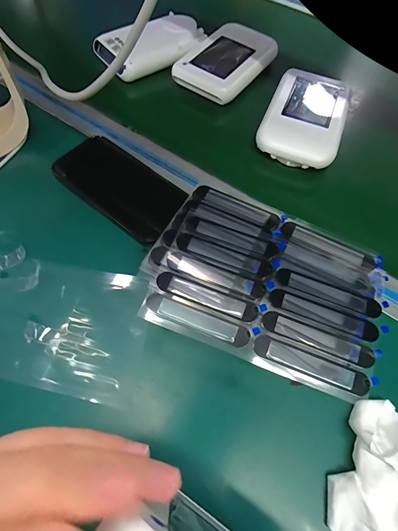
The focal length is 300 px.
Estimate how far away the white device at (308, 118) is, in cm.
37.7
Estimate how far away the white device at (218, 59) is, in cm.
42.8
